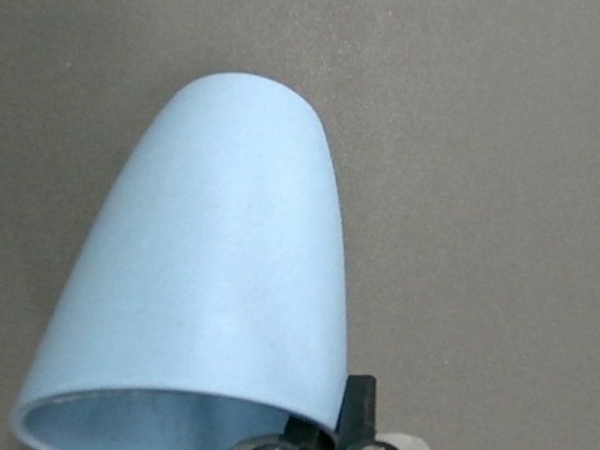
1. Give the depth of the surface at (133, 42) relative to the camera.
236 mm
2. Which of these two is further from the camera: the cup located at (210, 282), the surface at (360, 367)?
the surface at (360, 367)
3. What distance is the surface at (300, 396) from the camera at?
132 mm
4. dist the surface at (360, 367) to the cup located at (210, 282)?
106 mm
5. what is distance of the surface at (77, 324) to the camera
137 mm
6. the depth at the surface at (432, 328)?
233 mm
